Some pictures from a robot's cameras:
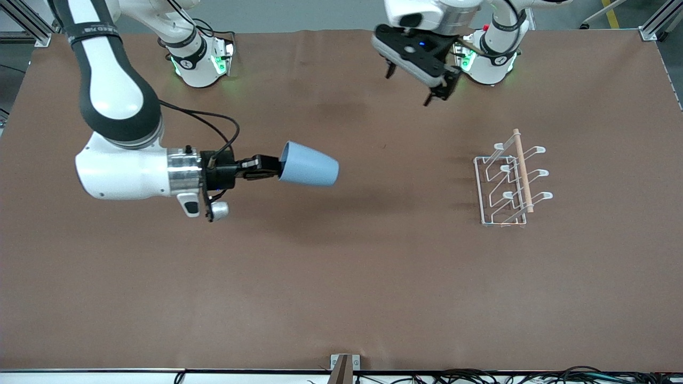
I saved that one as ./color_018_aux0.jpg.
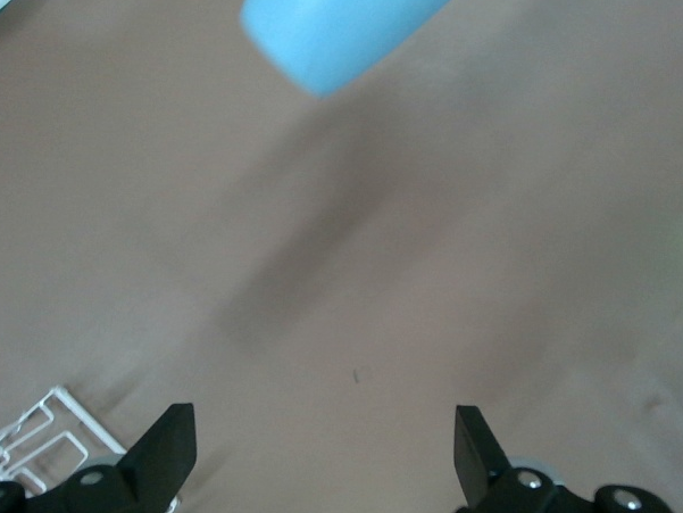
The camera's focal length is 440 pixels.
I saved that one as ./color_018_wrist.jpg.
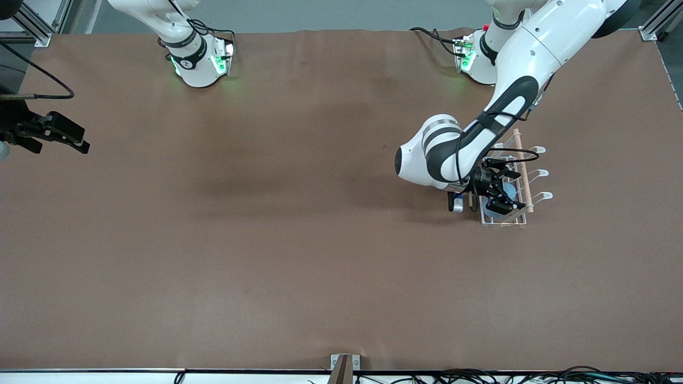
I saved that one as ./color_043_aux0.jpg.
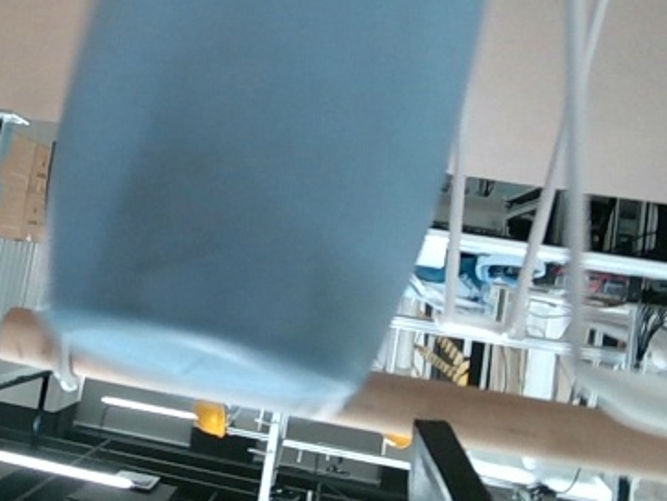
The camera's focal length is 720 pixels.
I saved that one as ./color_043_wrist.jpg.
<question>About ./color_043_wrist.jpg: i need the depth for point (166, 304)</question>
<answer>The z-distance from the camera to point (166, 304) is 11.6 cm.</answer>
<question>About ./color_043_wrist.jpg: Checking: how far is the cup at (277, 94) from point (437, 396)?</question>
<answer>In the real scene, the cup at (277, 94) and point (437, 396) are separated by 8.1 cm, point to point.</answer>
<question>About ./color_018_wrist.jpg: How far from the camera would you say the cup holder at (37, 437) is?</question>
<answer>From where the picture was taken, the cup holder at (37, 437) is about 59.1 cm away.</answer>
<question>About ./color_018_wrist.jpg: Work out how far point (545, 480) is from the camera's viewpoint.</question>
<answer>Point (545, 480) appears at a camera distance of 10.2 cm.</answer>
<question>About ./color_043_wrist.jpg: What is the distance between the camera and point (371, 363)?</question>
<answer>Point (371, 363) is at a depth of 13.5 cm.</answer>
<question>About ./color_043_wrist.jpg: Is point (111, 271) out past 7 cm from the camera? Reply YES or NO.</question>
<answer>YES</answer>
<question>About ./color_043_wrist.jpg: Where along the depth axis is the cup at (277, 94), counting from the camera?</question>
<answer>The photo places the cup at (277, 94) at a depth of 11.9 cm.</answer>
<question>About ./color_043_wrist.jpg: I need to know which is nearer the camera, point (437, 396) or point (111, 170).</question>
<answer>When point (437, 396) and point (111, 170) are compared by distance to the camera, the closer is point (111, 170).</answer>
